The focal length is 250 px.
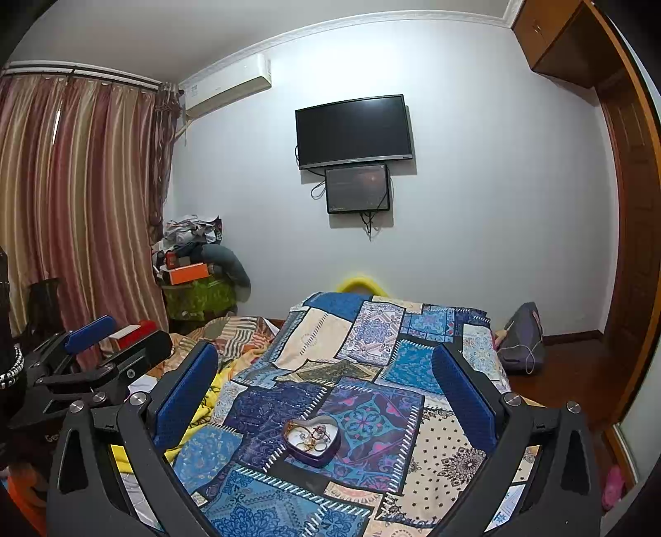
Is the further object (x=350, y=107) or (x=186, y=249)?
(x=186, y=249)

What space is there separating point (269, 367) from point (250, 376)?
85 millimetres

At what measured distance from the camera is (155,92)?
1572 millimetres

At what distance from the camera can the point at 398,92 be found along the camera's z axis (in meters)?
1.298

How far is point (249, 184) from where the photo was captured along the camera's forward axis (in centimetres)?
179.1

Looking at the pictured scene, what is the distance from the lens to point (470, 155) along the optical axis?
1.259m

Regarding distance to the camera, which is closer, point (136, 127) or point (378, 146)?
point (378, 146)

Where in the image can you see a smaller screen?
[357, 188]

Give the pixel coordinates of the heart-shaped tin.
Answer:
[312,440]

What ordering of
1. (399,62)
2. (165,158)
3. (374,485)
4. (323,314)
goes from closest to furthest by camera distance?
1. (374,485)
2. (323,314)
3. (399,62)
4. (165,158)

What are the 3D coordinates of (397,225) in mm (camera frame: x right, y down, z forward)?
(465, -298, 1529)

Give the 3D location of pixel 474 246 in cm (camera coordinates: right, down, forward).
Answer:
(94.9, -16.7, 138.9)

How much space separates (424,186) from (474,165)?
367 mm

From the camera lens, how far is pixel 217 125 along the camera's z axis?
1.771m

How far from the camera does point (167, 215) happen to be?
2047mm

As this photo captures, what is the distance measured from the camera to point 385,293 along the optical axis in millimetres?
1656

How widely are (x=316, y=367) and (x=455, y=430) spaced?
1.428 ft

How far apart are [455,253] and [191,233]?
183.5cm

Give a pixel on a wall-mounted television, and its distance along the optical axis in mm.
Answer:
(355, 130), 1391 mm

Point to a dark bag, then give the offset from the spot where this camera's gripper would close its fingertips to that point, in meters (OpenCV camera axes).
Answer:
[522,338], offset (1.198, 0.353, 1.015)

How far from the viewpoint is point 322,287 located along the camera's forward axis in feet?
5.888
